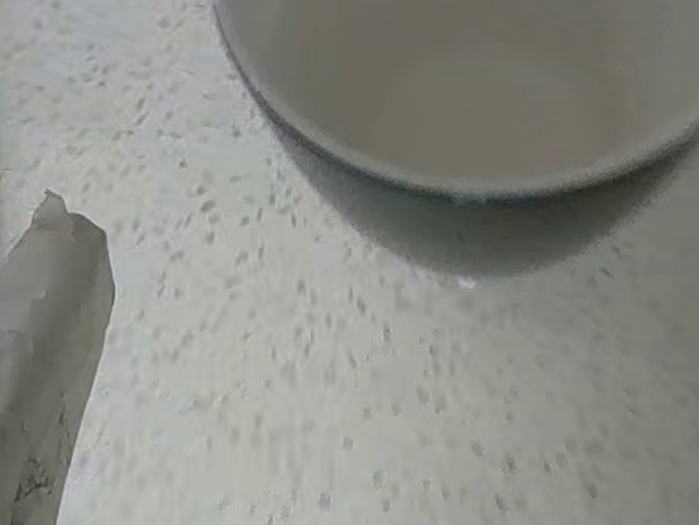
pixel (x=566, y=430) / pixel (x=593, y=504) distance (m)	0.018
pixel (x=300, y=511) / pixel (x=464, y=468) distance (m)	0.041
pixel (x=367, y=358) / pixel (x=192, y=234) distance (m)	0.058
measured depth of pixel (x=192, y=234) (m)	0.220
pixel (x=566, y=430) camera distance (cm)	19.5
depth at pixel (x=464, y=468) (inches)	7.7
